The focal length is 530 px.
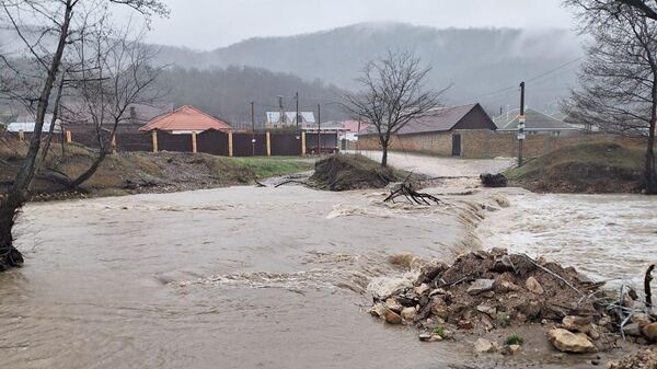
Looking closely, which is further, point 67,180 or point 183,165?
point 183,165

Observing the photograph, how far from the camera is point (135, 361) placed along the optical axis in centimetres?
524

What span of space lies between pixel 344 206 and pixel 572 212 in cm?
774

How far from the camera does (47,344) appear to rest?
5602mm

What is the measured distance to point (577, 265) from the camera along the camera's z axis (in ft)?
32.8

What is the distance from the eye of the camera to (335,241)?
11.5m

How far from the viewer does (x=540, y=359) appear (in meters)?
5.28

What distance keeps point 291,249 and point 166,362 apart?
5.52 metres

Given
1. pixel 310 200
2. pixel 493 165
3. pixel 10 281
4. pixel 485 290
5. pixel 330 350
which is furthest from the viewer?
pixel 493 165

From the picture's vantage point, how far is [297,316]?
662cm

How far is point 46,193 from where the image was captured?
2147 centimetres

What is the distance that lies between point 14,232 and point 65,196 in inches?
441

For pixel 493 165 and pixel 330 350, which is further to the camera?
pixel 493 165

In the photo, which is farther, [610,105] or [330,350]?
[610,105]

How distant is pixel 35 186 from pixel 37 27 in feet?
44.5

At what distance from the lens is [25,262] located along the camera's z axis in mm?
9352

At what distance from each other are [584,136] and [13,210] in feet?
140

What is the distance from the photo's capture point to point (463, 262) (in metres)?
7.64

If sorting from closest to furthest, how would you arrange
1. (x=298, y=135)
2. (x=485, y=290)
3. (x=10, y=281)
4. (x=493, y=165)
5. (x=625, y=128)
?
(x=485, y=290) < (x=10, y=281) < (x=625, y=128) < (x=493, y=165) < (x=298, y=135)

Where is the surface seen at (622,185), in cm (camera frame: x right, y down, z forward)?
(1452, 5, 2617)

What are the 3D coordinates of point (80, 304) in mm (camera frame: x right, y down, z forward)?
(-3276, 1591, 7000)

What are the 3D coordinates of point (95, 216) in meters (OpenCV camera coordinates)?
(-7.15, 0.98, 16.28)

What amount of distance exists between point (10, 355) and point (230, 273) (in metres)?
3.73
